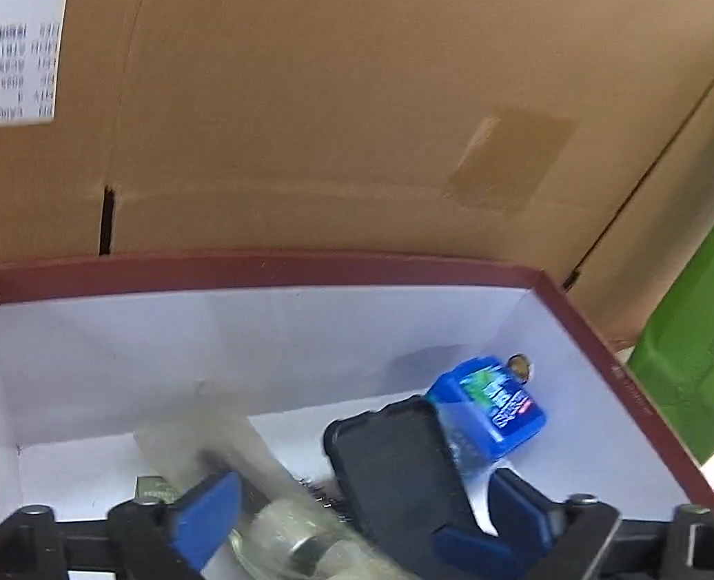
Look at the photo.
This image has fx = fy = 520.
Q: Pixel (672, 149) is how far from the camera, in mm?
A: 295 millimetres
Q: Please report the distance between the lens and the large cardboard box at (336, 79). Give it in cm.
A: 15.3 centimetres
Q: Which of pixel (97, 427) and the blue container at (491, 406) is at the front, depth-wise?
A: Pixel (97, 427)
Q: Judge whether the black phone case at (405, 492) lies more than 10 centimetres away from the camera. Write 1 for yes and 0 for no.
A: 1
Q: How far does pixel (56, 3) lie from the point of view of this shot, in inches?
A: 3.6 inches
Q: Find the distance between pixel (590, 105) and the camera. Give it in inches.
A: 8.8 inches
